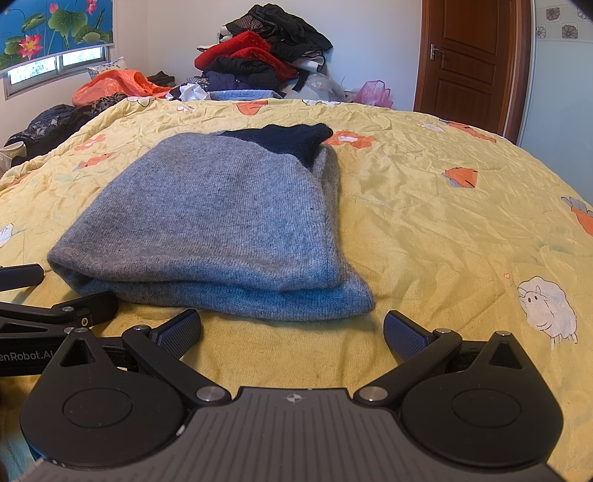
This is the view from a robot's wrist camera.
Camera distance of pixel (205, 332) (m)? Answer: ~0.13 meters
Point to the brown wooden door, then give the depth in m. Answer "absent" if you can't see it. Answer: (464, 55), 1.59 meters
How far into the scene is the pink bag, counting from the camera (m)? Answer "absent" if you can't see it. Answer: ~1.77 meters
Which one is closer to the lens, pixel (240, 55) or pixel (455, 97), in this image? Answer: pixel (240, 55)
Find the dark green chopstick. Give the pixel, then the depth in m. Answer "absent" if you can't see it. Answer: absent
